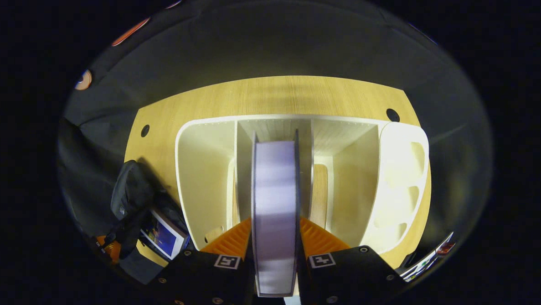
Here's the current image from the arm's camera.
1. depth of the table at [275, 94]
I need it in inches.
Around 13.8 inches.
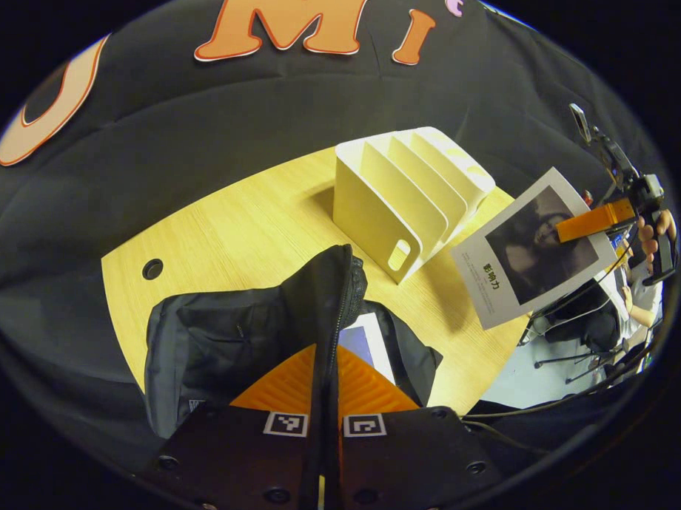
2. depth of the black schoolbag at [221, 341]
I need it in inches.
Around 11.7 inches.
